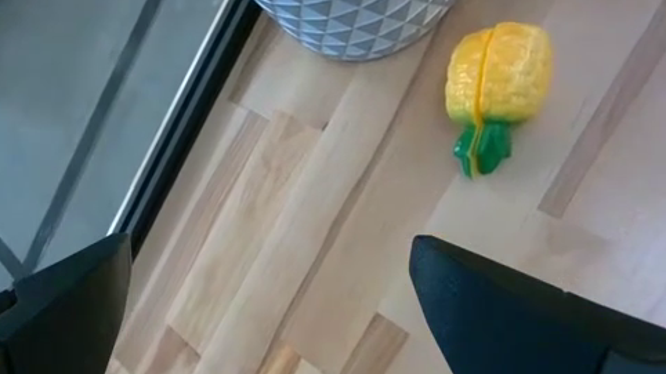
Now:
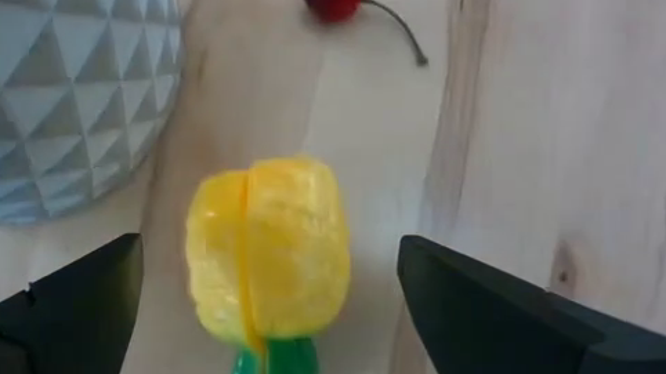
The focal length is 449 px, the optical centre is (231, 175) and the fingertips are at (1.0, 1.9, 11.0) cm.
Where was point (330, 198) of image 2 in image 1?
[542, 43]
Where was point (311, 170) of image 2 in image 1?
[534, 28]
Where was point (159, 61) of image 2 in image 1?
out of view
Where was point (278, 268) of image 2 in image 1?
[500, 74]
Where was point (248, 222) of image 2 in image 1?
[489, 49]
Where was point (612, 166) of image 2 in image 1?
out of view
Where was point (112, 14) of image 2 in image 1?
out of view
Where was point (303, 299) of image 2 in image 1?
[511, 93]
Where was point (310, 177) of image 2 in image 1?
[532, 30]
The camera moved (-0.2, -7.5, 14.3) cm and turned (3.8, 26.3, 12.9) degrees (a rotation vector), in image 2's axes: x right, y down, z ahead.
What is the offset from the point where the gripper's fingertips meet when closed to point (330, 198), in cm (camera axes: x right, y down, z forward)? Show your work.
Same point in image 1: (542, 43)
Lens distortion: small
Corrected for the turn = (542, 43) rotated by (-3.8, -26.3, -12.9) degrees = (270, 59)
Disparity in y = 59 − 198 = -139 px
Pixels from centre = 59 − 175 = -116 px
Depth = (focal length × move down − pixels from centre × move ahead) / disparity = (449 × (-7.5) − (-116) × 14.3) / (-139) = (-3367.5 − (-1658.8)) / (-139) = -1708.7 / (-139) = 12.3 cm
Right of the camera = (x − centre x) × depth / focal length = (330 − 231) × 12.3 / 449 = 2.7 cm
Down from the camera = (y − centre y) × depth / focal length = (198 − 175) × 12.3 / 449 = 0.6 cm
From the fingertips = (right, down, depth) − fingertips = (2.7, 0.6, 12.3) − (1.0, 1.9, 11.0) = (1.7, -1.3, 1.3) cm
Would the fingertips close on that exact spot? no
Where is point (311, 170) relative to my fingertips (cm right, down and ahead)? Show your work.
Same point in image 1: (534, 28)
Lens distortion: small
Corrected for the turn = (534, 28) rotated by (-3.8, -26.3, -12.9) degrees = (262, 48)
Disparity in y = 48 − 170 = -122 px
Pixels from centre = 48 − 175 = -127 px
Depth = (focal length × move down − pixels from centre × move ahead) / disparity = (449 × (-7.5) − (-127) × 14.3) / (-122) = (-3367.5 − (-1816.1)) / (-122) = -1551.4 / (-122) = 12.7 cm
Right of the camera = (x − centre x) × depth / focal length = (311 − 231) × 12.7 / 449 = 2.3 cm
Down from the camera = (y − centre y) × depth / focal length = (170 − 175) × 12.7 / 449 = -0.1 cm
From the fingertips = (right, down, depth) − fingertips = (2.3, -0.1, 12.7) − (1.0, 1.9, 11.0) = (1.3, -2.0, 1.7) cm
Would the fingertips close on that exact spot? no
